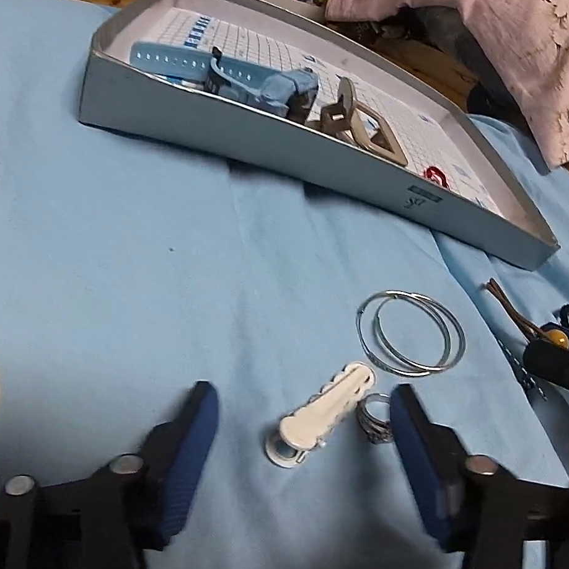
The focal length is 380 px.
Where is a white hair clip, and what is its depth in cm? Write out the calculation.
Position in the image: (320, 415)
Edges: (308, 400), (333, 430)
Size in pixels = sqrt((333 - 308)**2 + (430 - 400)**2) = 39 px
True size ~ 1.2 cm
Distance from the camera = focal length * true size / size in pixels = 380 * 1.2 / 39 = 11.7 cm
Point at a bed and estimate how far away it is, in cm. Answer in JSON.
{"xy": [62, 235], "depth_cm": 11.0}
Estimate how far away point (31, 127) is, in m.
0.12
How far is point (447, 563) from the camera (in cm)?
8.9
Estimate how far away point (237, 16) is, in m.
0.30
